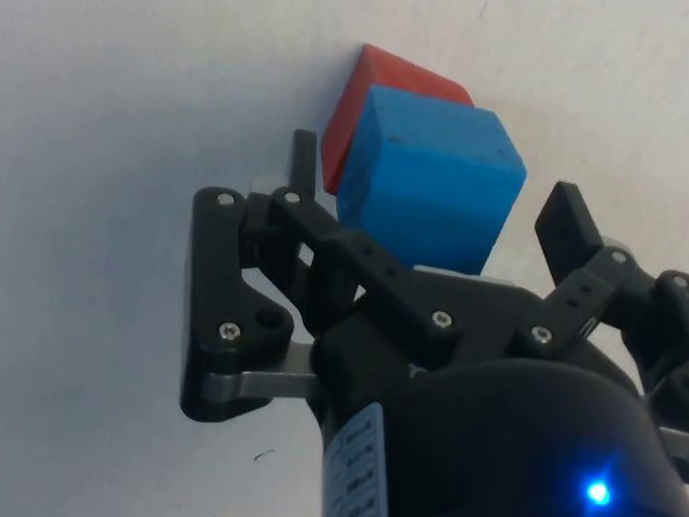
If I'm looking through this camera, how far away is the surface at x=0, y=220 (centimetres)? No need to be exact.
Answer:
about 34 centimetres
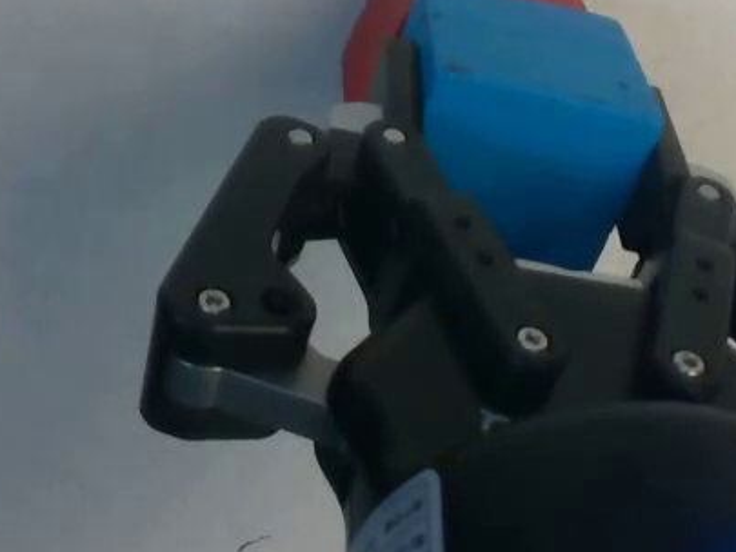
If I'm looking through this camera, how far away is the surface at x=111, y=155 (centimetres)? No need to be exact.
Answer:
about 34 centimetres
